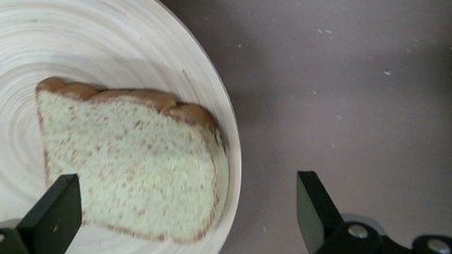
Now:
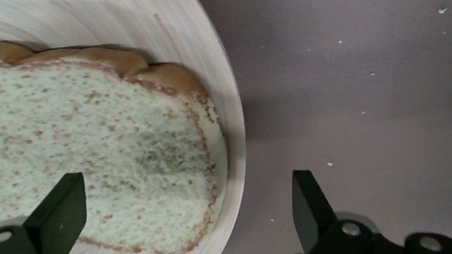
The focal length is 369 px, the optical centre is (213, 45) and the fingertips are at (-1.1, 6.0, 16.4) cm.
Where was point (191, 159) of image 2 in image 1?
[203, 170]
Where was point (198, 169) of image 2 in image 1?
[208, 178]
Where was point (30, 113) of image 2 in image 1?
[93, 134]
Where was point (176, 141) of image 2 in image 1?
[193, 157]
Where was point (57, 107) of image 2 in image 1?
[113, 130]
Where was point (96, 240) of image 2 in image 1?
[131, 231]
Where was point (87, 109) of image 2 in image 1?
[133, 133]
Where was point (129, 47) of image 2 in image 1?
[164, 90]
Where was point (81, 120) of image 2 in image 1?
[128, 140]
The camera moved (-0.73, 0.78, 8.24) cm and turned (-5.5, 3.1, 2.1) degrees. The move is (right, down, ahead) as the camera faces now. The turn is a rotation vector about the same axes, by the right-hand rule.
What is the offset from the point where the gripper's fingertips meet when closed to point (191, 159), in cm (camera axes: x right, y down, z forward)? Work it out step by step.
In image 1: (203, 170)
Lens distortion: small
With the camera's turn undone = (203, 170) rotated by (5.5, -3.1, -2.1) degrees = (187, 133)
Disparity in y = 133 - 159 = -26 px
Pixels from centre = 133 - 45 = 88 px
Depth = (focal length · move down - pixels from centre · move ahead) / disparity = (369 · 0.78 - 88 · 8.24) / (-26) = (287.82 - 725.12) / (-26) = -437.3 / (-26) = 16.8 cm
Right of the camera = (x - centre x) · depth / focal length = (191 - 213) · 16.8 / 369 = -1.0 cm
Down from the camera = (y - centre y) · depth / focal length = (159 - 45) · 16.8 / 369 = 5.2 cm
Offset = (right, down, depth) - fingertips = (-1.0, 5.2, 16.8) - (-1.1, 6.0, 16.4) = (0.1, -0.8, 0.4) cm
Between the fingers? maybe
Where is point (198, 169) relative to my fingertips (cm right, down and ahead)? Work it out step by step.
In image 1: (208, 178)
Lens distortion: small
With the camera's turn undone = (208, 178) rotated by (5.5, -3.1, -2.1) degrees = (193, 140)
Disparity in y = 140 - 169 = -29 px
Pixels from centre = 140 - 45 = 95 px
Depth = (focal length · move down - pixels from centre · move ahead) / disparity = (369 · 0.78 - 95 · 8.24) / (-29) = (287.82 - 782.8) / (-29) = -494.98 / (-29) = 17.1 cm
Right of the camera = (x - centre x) · depth / focal length = (198 - 213) · 17.1 / 369 = -0.7 cm
Down from the camera = (y - centre y) · depth / focal length = (169 - 45) · 17.1 / 369 = 5.7 cm
Offset = (right, down, depth) - fingertips = (-0.7, 5.7, 17.1) - (-1.1, 6.0, 16.4) = (0.4, -0.3, 0.7) cm
Between the fingers? maybe
